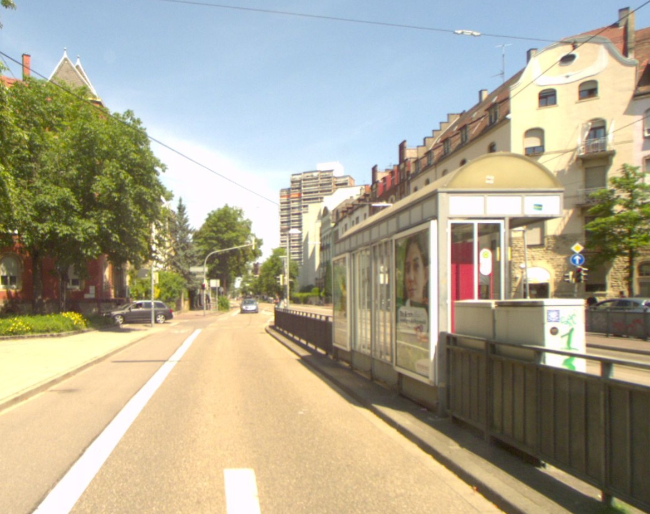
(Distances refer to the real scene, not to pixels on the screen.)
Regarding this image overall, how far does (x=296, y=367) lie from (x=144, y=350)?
6316mm

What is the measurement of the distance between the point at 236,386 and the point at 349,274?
9.76 ft

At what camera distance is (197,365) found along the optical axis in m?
11.9

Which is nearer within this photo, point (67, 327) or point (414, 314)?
point (414, 314)

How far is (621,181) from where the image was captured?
3737 cm

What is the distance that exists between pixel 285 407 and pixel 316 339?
5.96 meters

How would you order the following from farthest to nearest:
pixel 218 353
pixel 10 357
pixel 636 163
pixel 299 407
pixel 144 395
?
pixel 636 163 → pixel 218 353 → pixel 10 357 → pixel 144 395 → pixel 299 407

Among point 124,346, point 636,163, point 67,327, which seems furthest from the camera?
point 636,163

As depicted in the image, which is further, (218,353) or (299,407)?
(218,353)

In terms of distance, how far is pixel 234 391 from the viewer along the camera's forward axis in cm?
848

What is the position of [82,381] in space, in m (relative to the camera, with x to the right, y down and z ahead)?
(-4.95, 2.51, 9.34)

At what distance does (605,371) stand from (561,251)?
1272 inches

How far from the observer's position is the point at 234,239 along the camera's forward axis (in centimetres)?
5949

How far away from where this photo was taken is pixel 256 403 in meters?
7.60

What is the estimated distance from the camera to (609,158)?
41.8 metres

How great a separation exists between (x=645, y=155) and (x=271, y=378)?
3887cm

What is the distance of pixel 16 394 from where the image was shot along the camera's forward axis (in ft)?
24.2

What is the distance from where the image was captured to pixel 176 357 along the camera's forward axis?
13.4 m

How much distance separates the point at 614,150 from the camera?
1629 inches

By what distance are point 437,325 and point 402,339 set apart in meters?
1.01

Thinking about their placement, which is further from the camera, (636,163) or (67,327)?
(636,163)

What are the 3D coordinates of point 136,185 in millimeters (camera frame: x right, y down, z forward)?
(-8423, -3185, 21318)

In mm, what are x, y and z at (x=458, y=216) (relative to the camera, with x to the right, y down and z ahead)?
(1362, -421, 6109)
